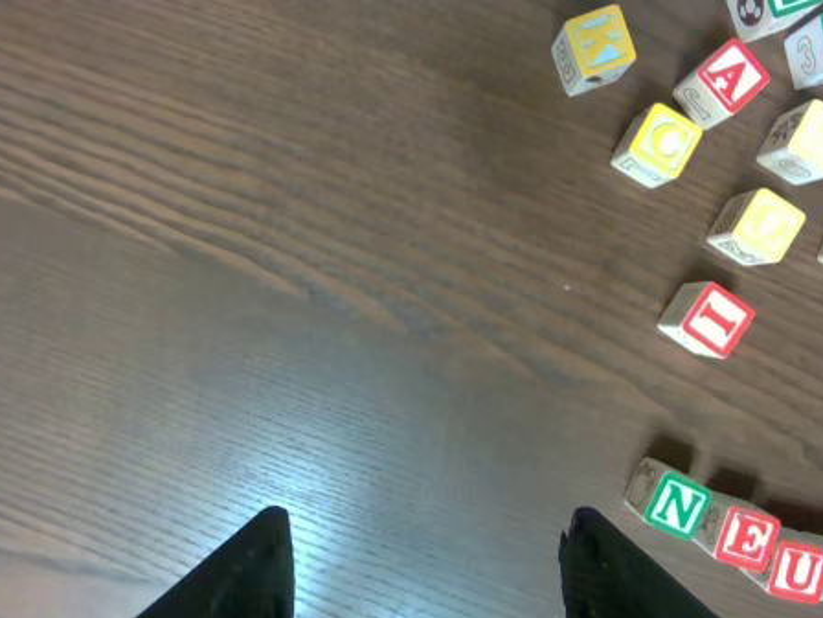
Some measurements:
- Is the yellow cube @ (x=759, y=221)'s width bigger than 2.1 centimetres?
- yes
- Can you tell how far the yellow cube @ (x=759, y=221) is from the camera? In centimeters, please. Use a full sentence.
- Relative to the camera, the yellow cube @ (x=759, y=221) sits at a depth of 30.9 centimetres.
